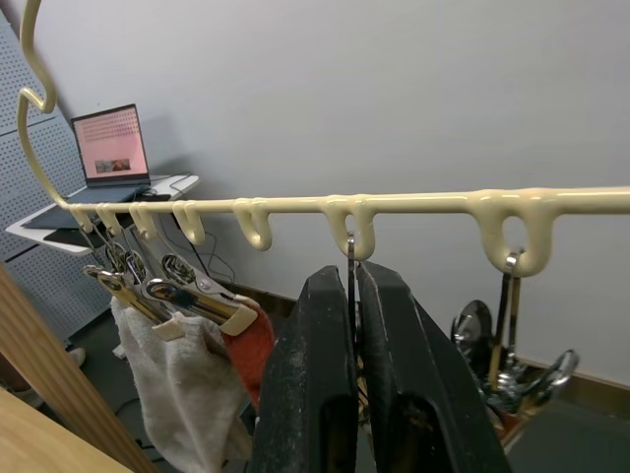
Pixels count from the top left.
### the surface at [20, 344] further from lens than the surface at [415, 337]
yes

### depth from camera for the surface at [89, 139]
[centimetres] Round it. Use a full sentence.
The camera depth at the surface at [89, 139] is 124 centimetres.

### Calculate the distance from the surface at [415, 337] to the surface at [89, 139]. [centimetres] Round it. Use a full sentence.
The vector from the surface at [415, 337] to the surface at [89, 139] has a length of 144 centimetres.

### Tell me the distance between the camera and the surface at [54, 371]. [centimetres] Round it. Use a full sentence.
Seen from the camera, the surface at [54, 371] lies at a depth of 45 centimetres.

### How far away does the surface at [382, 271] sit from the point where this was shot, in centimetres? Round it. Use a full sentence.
The distance from the camera to the surface at [382, 271] comes out to 9 centimetres.

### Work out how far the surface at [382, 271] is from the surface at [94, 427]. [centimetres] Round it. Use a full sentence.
The distance of the surface at [382, 271] from the surface at [94, 427] is about 56 centimetres.

